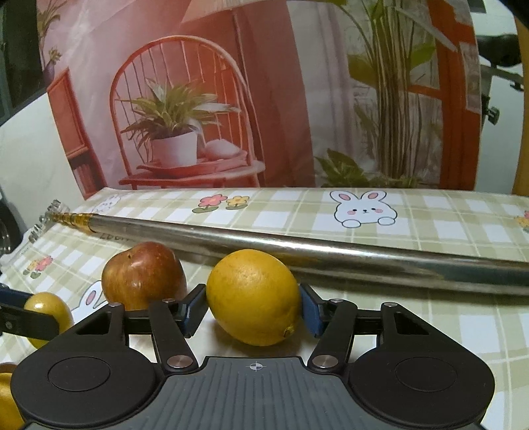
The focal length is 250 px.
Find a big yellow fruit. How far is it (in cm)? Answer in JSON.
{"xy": [252, 293], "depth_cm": 11.5}
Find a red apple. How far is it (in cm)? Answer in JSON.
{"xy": [145, 274], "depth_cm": 15.1}
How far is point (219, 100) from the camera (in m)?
0.474
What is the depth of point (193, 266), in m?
0.229
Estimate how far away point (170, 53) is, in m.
0.423
